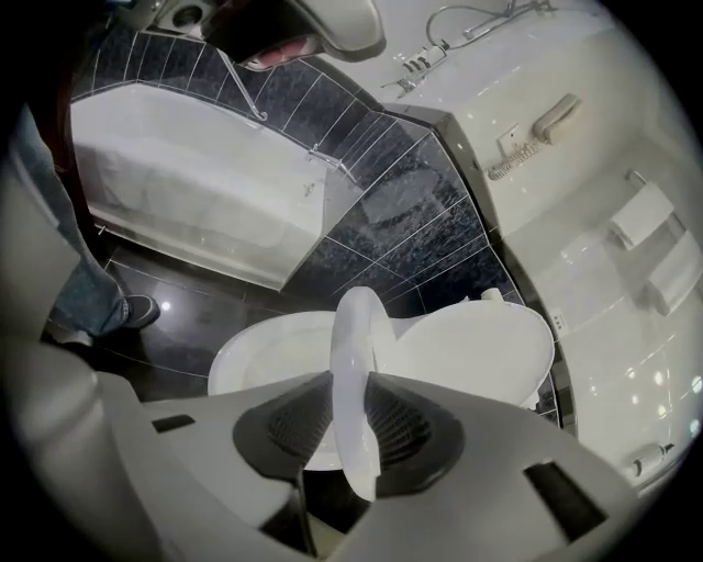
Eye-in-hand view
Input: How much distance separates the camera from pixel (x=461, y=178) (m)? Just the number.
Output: 0.361
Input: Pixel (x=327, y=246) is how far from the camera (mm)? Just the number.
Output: 556
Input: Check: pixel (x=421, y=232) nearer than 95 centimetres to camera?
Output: Yes
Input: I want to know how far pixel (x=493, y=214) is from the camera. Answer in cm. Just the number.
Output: 46.3
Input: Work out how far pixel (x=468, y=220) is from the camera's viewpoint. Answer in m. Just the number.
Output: 0.487
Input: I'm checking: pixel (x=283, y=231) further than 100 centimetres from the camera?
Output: No
